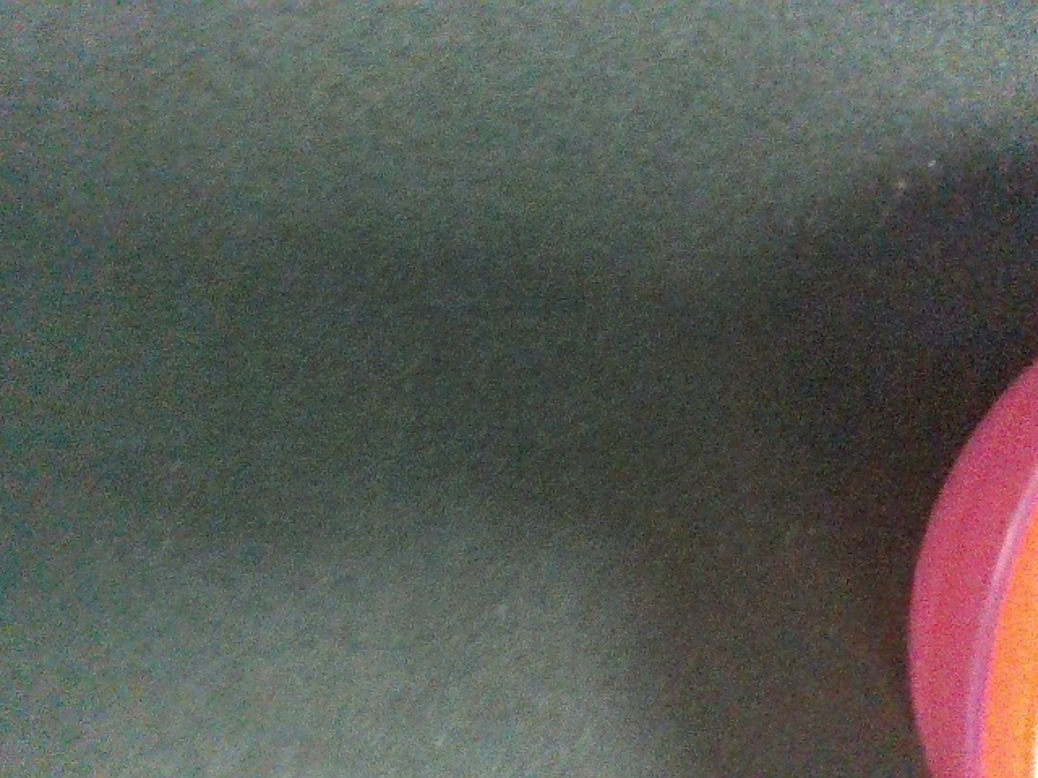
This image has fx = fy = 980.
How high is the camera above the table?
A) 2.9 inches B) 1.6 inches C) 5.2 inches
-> C)
